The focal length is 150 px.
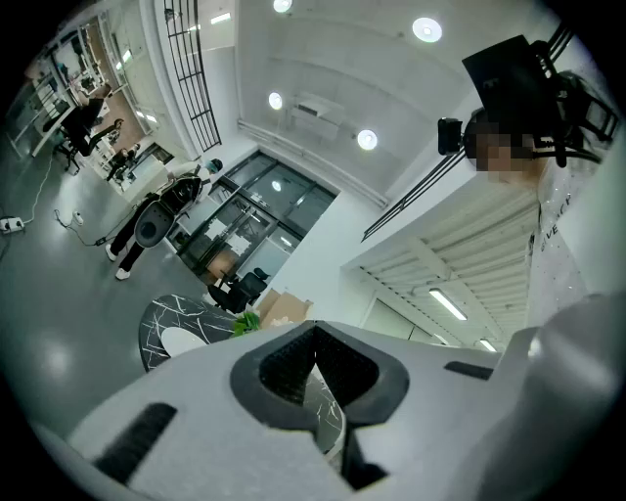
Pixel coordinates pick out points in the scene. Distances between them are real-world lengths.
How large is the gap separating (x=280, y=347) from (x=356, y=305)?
12.363 ft

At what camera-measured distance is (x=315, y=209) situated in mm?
4303

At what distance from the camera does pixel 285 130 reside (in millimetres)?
4072

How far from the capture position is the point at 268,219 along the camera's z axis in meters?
3.932

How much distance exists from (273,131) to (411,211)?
4.972m

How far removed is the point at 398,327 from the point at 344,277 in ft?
7.202

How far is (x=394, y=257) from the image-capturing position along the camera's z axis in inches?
99.74

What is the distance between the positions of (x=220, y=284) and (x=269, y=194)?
306.8cm

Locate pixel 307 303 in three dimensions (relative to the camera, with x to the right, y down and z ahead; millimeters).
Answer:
(-149, 1223, 3203)

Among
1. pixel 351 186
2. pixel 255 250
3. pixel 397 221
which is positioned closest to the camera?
pixel 397 221

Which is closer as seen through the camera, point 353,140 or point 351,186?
point 353,140

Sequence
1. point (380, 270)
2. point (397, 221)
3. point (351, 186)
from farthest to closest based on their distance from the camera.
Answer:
point (351, 186) > point (380, 270) > point (397, 221)

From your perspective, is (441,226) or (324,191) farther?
(324,191)

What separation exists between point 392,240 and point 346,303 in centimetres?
203.0

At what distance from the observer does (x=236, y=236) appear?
3620 mm

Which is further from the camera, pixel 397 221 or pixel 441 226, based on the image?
pixel 397 221

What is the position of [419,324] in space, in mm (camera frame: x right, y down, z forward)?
(3058, 2190, 3515)

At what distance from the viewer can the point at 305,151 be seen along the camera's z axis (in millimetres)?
4068

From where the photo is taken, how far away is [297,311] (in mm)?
3094

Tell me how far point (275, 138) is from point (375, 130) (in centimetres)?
314.9

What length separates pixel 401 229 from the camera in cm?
175.6

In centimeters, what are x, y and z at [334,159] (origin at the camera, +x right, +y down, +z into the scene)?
(60.2, -276.5, 407.7)

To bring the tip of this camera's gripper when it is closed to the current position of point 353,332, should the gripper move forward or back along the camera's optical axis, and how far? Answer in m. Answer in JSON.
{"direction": "back", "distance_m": 0.022}

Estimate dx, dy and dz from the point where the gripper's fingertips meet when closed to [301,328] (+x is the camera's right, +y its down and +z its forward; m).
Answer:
(-0.017, 0.001, -0.016)

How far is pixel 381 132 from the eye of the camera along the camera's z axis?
2.776 meters

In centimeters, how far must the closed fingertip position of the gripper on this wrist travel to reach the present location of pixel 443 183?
201.6

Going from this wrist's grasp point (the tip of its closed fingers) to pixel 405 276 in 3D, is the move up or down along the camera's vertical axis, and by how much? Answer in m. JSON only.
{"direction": "down", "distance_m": 0.511}
